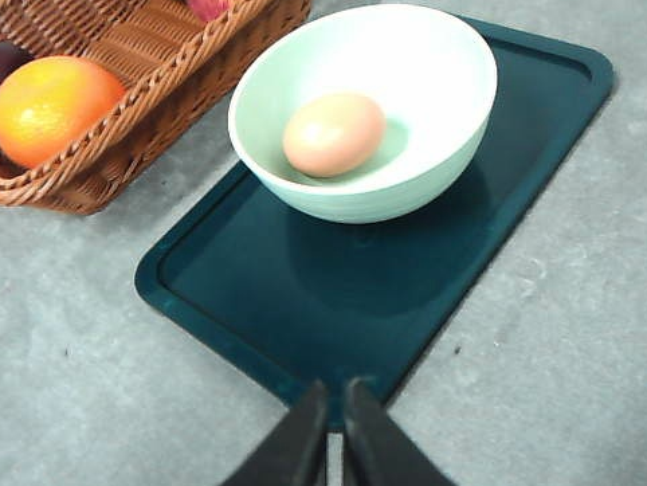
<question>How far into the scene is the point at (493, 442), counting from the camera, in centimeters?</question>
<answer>25.0 centimeters</answer>
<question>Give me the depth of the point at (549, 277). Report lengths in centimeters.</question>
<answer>28.7 centimeters</answer>
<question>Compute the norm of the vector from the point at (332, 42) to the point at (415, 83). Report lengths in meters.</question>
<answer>0.052 meters</answer>
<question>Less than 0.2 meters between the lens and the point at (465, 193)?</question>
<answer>no</answer>
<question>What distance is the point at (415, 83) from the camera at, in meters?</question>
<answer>0.342 meters</answer>
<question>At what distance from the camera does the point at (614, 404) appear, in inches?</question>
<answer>9.7 inches</answer>
